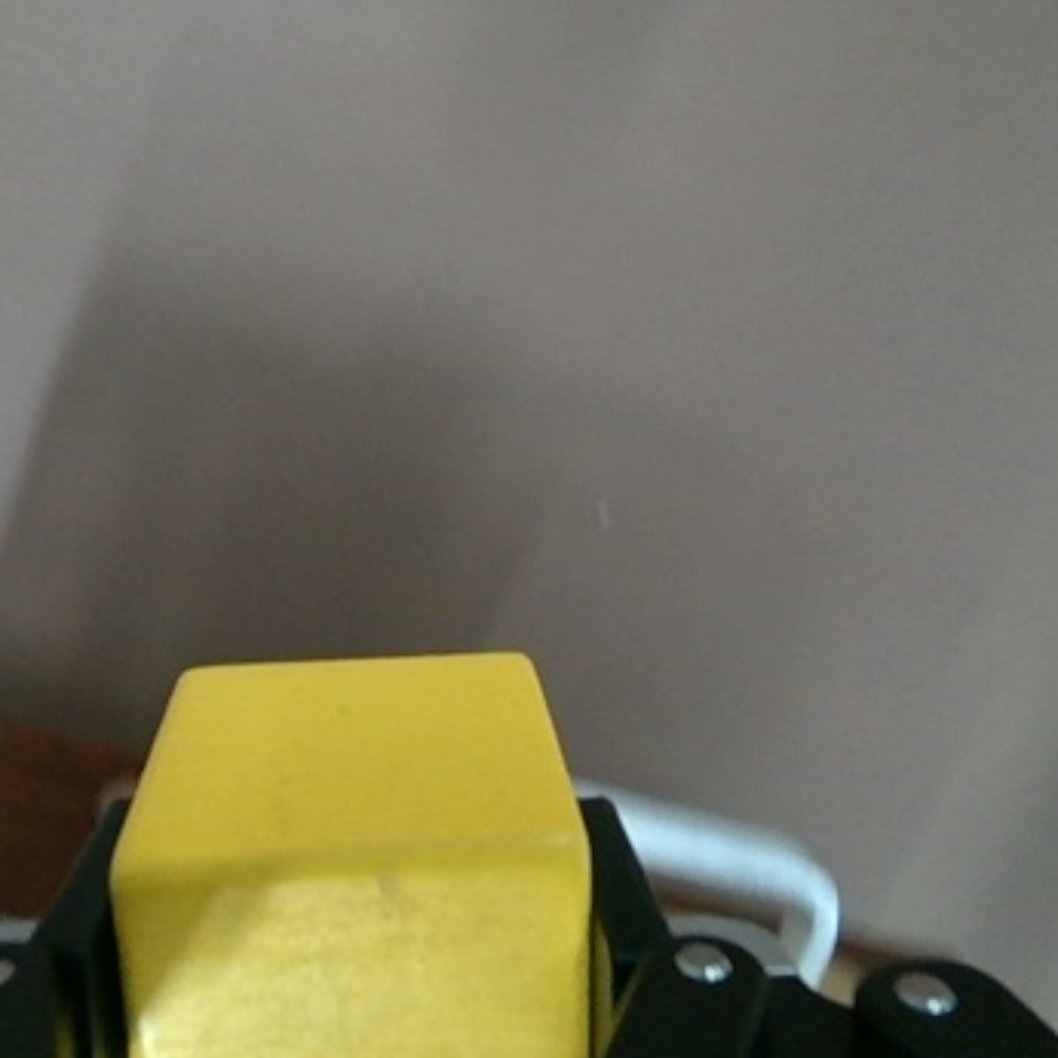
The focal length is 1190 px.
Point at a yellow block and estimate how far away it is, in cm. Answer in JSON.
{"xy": [351, 881], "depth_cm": 11.9}
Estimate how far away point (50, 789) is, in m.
0.265
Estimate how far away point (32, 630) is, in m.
0.395
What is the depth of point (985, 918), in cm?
49.7
